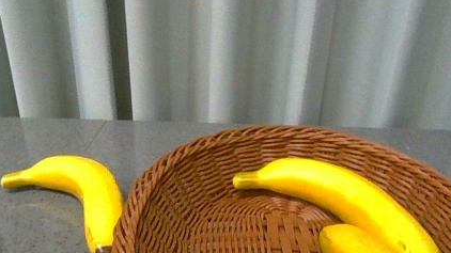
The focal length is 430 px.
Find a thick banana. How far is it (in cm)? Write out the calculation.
Location: (340, 190)
Endpoints: (264, 166), (432, 239)
Size in pixels = sqrt((432 - 264)^2 + (239 - 166)^2) = 183 px
Real size ≈ 15.7 cm
Depth = focal length * real size / size in pixels = 430 * 15.7 / 183 = 36.9 cm
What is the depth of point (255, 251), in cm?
34.7
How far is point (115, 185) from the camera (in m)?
0.394
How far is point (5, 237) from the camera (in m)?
0.380
